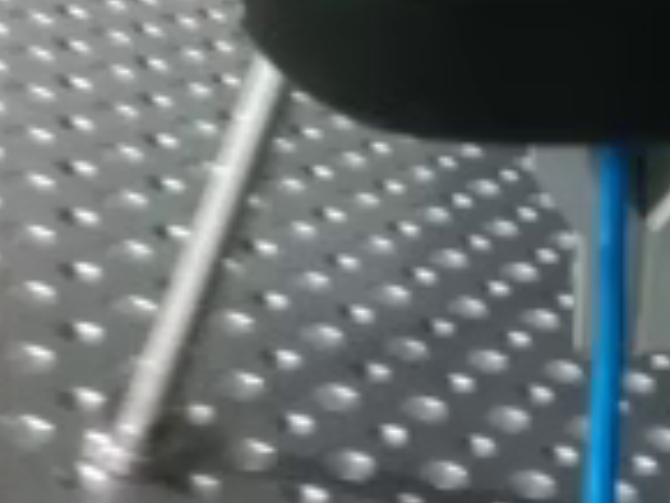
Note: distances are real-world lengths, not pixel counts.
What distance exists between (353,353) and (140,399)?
0.212 ft

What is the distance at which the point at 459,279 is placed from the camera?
1.122ft

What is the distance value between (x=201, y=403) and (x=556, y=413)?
0.267 ft

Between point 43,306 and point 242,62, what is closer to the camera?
point 43,306

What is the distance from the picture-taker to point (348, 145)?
14.99 inches

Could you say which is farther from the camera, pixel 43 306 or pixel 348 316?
pixel 348 316

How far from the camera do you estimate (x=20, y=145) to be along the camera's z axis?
32.8cm

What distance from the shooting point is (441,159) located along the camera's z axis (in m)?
0.393

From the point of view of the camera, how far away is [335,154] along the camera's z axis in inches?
14.78

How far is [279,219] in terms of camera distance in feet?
1.111

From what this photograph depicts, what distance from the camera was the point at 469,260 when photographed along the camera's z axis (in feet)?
1.150

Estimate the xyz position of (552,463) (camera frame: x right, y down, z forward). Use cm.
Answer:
(4.5, 4.5, 29.1)

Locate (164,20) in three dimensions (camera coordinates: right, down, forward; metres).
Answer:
(-0.048, -0.065, 0.408)

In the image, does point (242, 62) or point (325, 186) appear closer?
point (325, 186)

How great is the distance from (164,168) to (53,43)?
0.188 feet

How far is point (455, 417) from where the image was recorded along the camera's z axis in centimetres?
29.5

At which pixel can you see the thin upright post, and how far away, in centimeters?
(196,269), 23.7 centimeters

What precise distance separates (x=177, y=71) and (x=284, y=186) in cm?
5.2
